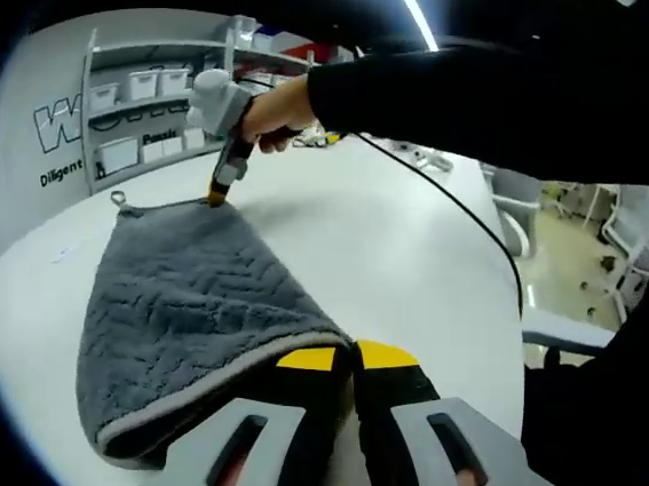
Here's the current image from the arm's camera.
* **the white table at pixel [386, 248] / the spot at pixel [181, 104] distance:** 2.834 m
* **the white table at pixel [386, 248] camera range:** 0.239 m
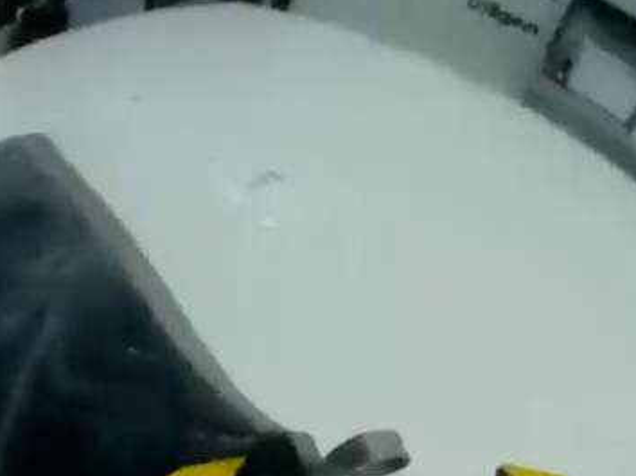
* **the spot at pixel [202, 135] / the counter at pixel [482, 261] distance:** 0.231 m
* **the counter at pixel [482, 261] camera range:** 0.236 m
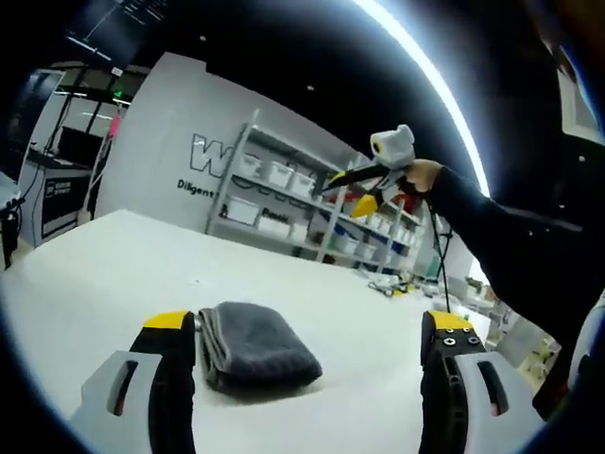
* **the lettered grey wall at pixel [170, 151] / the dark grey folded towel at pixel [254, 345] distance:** 2.709 m
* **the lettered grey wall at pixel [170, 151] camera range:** 2.043 m
